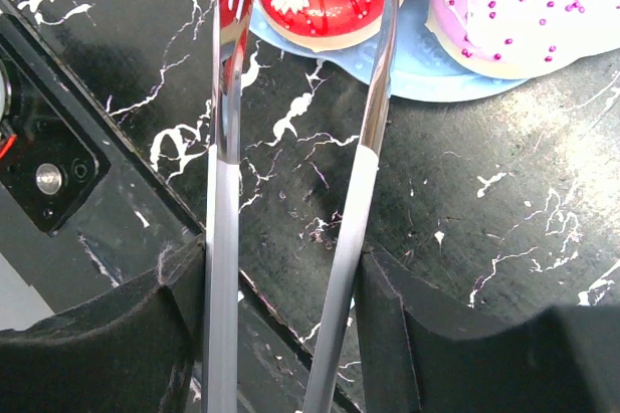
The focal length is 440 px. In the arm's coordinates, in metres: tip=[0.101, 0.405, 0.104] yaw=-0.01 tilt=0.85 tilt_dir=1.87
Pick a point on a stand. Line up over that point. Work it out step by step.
Stand: pixel (442, 77)
Where the gripper would land: (341, 216)
Error right in the picture ~ 0.050 m
Error up in the picture ~ 0.069 m
Picture right, in the arm's axes = (cos(yaw), sin(yaw)) = (cos(-0.01), sin(-0.01)) = (1.000, -0.010)
Picture up, in the arm's axes = (-sin(yaw), cos(yaw)) = (0.010, 1.000)
Move = error right * picture right + error up * picture up = 0.050 * (1.000, -0.010) + 0.069 * (0.010, 1.000) = (0.051, 0.069) m
Target = tip + move = (0.101, 0.405) + (0.051, 0.069) = (0.152, 0.474) m
Distance to move = sqrt(0.051**2 + 0.069**2) = 0.086 m
Lined up before the move (within 0.02 m)? 0.086 >= 0.02, so no
